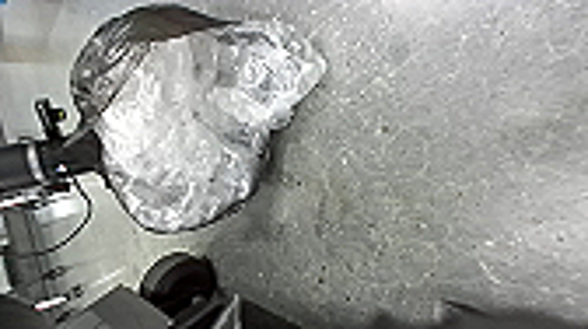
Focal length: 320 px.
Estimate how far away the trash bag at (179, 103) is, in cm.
35.1
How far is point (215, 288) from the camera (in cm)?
63.4
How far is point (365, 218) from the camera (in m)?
0.375
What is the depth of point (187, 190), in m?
0.381
